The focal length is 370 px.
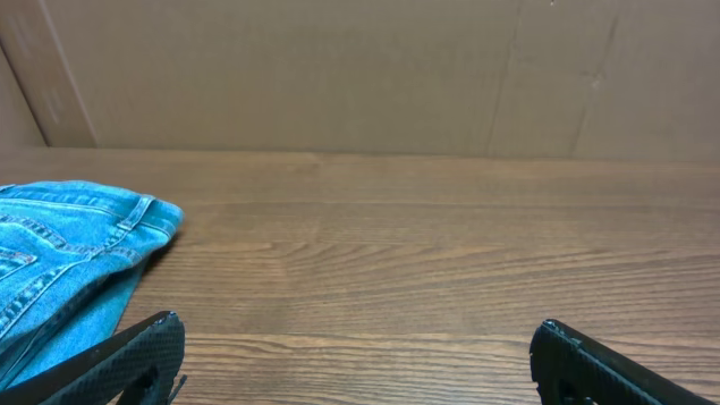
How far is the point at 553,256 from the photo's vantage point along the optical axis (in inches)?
15.48

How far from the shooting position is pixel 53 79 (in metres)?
0.57

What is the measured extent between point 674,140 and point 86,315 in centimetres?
83.2

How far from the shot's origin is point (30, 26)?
1.744ft

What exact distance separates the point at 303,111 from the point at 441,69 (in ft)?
0.73

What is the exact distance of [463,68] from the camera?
0.55 meters

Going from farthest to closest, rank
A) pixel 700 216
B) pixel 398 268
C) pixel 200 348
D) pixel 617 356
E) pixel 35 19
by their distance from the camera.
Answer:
pixel 35 19
pixel 700 216
pixel 398 268
pixel 200 348
pixel 617 356

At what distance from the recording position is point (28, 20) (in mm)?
528

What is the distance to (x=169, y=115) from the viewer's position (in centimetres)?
59.6

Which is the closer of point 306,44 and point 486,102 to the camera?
point 306,44

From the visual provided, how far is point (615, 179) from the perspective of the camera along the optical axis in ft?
1.84

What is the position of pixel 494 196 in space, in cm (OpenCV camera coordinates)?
(18.5, -0.8, 50.5)

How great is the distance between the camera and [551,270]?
37.5 cm

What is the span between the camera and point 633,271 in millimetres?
376

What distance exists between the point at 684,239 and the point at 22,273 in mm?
655

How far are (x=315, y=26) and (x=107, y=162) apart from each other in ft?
1.25

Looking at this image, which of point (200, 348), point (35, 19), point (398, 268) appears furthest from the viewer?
point (35, 19)

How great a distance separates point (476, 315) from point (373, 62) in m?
0.39

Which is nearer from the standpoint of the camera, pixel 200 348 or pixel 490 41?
pixel 200 348

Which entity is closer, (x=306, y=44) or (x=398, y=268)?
(x=398, y=268)

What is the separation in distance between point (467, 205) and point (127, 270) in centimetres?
38.7

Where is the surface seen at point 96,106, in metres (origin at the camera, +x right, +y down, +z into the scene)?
(-0.425, -0.156, 0.591)

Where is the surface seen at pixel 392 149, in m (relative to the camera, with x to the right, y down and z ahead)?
(0.055, -0.090, 0.622)
